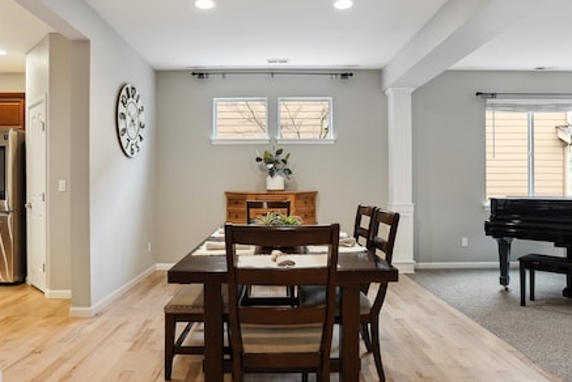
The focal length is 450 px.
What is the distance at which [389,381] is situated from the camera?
2.45 metres

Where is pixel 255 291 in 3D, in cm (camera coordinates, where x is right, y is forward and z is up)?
(-31, 449, -101)

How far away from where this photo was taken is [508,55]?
5472mm

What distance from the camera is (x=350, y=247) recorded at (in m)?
2.69

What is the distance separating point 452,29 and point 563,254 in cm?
384

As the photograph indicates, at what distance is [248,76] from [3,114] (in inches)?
118

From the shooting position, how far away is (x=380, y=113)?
6119 mm

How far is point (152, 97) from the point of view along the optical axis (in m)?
5.84

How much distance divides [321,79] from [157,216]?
2846mm

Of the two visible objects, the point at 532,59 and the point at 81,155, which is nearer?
the point at 81,155

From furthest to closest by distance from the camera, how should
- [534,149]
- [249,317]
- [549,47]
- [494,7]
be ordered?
[534,149], [549,47], [494,7], [249,317]

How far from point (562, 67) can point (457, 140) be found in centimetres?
157

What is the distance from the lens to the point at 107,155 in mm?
4204

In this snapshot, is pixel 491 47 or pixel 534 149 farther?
pixel 534 149

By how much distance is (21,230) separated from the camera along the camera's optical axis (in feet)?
16.1

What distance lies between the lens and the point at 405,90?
5.81 meters

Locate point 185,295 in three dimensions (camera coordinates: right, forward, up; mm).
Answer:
(-575, 2524, -594)

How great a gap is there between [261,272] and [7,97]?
16.4ft

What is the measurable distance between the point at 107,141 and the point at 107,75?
2.03 feet

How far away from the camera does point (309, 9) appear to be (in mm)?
4025

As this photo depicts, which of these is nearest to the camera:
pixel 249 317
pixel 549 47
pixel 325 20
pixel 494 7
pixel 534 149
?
pixel 249 317

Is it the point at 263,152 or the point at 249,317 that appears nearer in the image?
the point at 249,317

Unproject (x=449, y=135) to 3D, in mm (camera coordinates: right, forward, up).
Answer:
(2173, 6112, 731)
